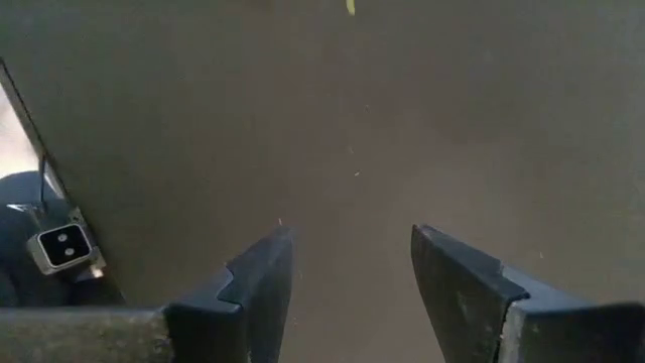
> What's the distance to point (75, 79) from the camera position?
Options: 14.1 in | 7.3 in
14.1 in
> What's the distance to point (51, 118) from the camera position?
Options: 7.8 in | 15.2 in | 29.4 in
15.2 in
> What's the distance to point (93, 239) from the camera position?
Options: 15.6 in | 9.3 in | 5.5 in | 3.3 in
15.6 in
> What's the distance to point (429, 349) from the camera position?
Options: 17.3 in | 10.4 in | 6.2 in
10.4 in
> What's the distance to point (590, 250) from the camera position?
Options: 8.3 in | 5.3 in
8.3 in
